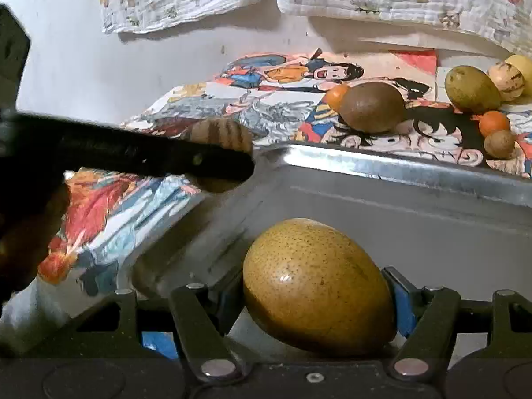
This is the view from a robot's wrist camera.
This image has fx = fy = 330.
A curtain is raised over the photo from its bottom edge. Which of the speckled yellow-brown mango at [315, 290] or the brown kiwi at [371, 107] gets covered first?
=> The speckled yellow-brown mango.
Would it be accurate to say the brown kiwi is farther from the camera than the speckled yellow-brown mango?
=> Yes.
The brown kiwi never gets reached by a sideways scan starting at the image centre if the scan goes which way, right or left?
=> Left.
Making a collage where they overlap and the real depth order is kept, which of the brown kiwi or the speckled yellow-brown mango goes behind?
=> The brown kiwi.
